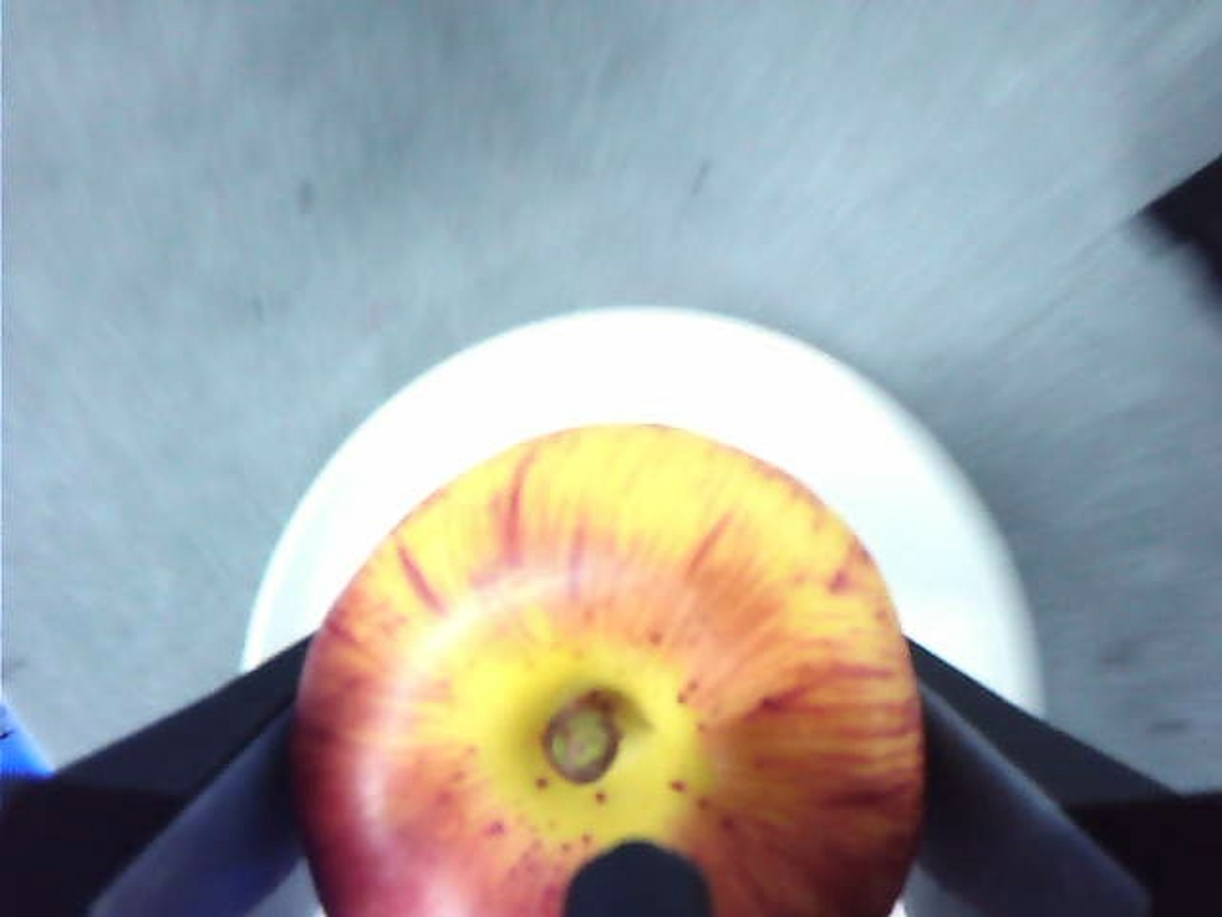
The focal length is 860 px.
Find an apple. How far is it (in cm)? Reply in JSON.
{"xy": [621, 639], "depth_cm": 8.4}
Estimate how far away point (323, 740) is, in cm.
8.8
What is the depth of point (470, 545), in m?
0.088
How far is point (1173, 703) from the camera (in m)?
0.253
